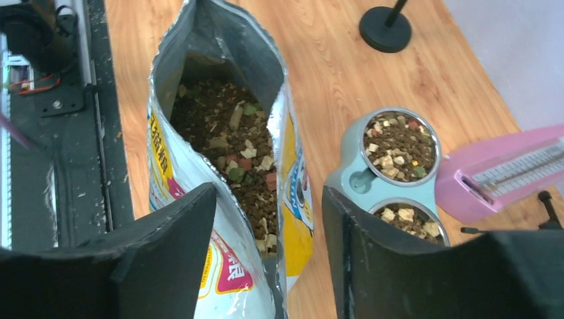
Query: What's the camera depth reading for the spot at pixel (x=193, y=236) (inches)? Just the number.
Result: 3.9
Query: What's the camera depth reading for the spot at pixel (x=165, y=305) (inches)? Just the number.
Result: 3.0
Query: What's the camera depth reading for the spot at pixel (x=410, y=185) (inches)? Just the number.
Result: 16.5
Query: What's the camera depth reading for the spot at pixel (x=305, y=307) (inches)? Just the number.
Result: 15.7
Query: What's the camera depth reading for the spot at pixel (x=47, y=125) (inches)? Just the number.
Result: 17.3
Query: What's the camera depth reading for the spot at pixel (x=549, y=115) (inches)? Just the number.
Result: 19.5
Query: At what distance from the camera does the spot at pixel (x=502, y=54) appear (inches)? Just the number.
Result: 21.4
